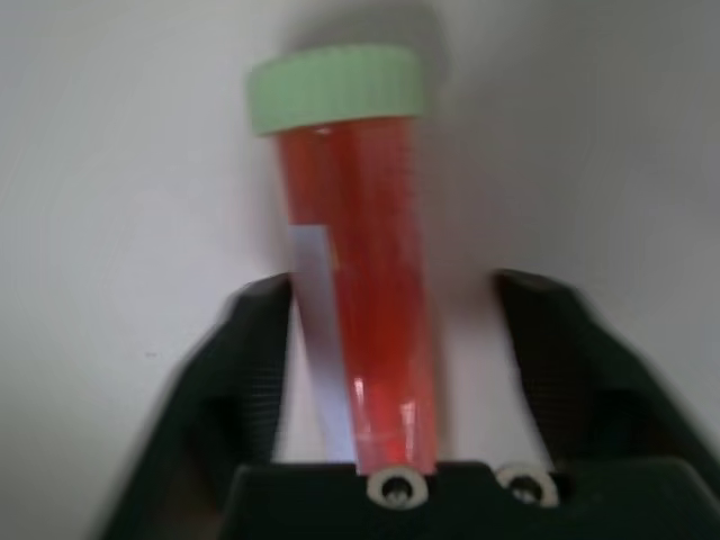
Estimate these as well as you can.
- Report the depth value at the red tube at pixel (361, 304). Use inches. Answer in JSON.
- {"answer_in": 3.6}
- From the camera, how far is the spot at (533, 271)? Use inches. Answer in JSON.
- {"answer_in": 4.1}
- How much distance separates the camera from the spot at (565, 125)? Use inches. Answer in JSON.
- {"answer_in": 3.8}
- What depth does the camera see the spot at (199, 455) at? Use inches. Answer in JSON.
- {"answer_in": 2.5}
